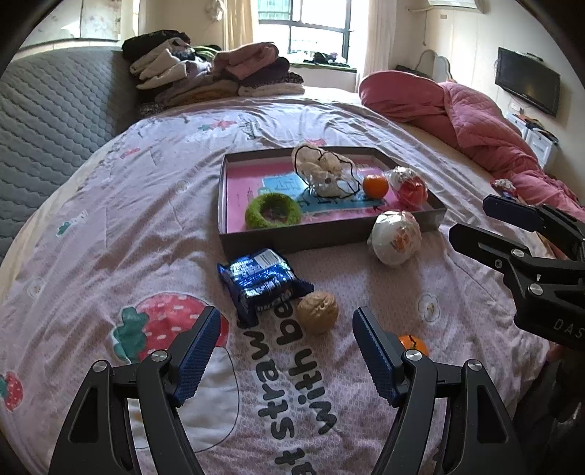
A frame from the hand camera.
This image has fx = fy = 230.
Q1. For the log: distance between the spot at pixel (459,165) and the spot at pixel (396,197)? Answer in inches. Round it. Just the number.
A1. 18

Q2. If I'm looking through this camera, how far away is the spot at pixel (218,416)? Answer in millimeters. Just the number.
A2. 125

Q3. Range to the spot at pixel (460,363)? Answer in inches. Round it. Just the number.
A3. 6

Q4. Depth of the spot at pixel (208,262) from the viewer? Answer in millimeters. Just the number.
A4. 230

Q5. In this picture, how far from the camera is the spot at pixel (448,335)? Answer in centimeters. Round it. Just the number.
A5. 17

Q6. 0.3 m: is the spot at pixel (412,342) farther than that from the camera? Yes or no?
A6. No.

